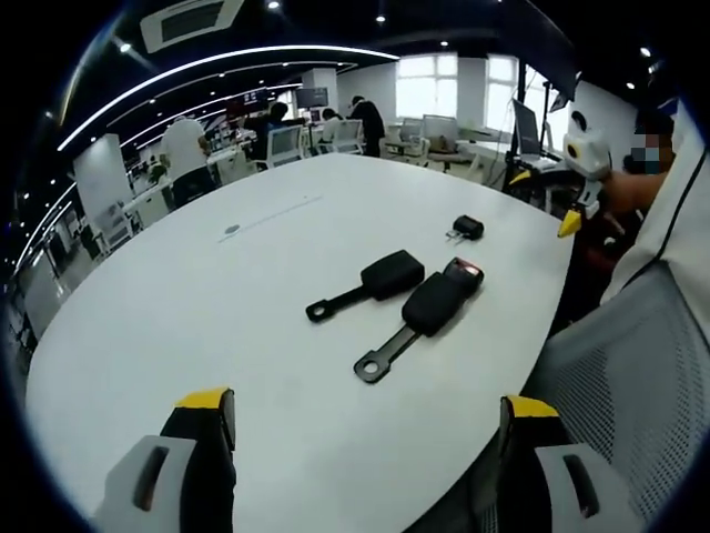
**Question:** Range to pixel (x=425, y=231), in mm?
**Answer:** About 412 millimeters from the camera.

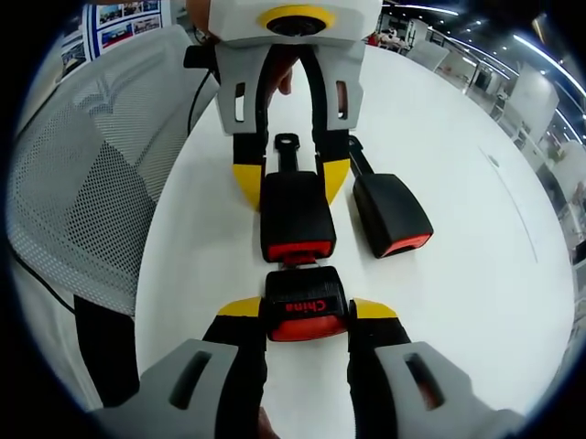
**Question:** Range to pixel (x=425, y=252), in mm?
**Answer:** About 155 millimeters from the camera.

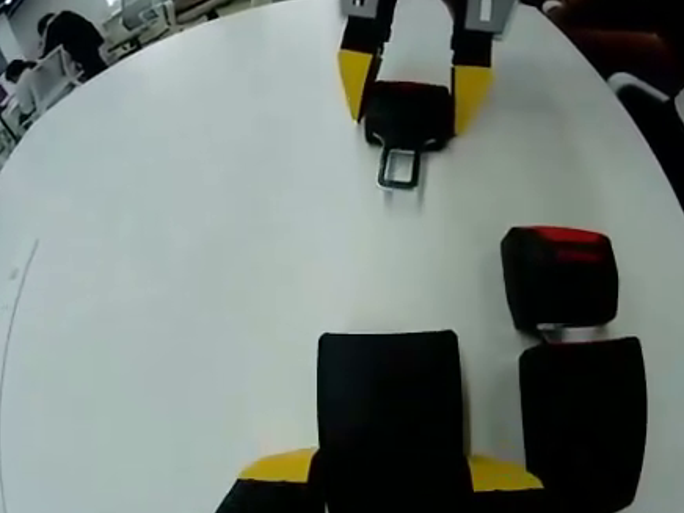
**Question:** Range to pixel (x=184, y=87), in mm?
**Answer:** About 283 millimeters from the camera.

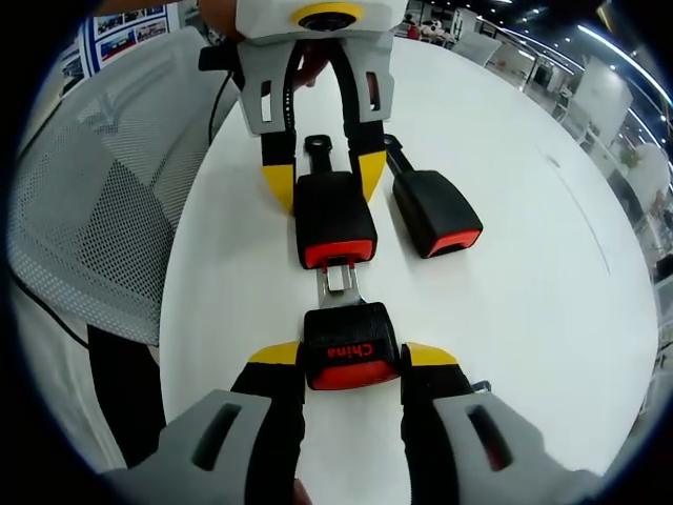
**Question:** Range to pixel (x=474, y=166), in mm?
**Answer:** About 222 millimeters from the camera.

